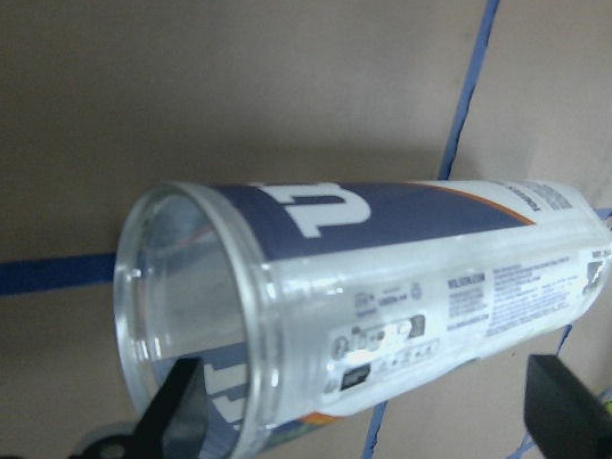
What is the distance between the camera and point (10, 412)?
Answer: That's 16.1 cm.
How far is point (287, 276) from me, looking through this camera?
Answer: 12.3 cm.
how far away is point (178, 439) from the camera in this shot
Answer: It's 11.5 cm away.
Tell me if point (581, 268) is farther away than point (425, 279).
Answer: Yes.
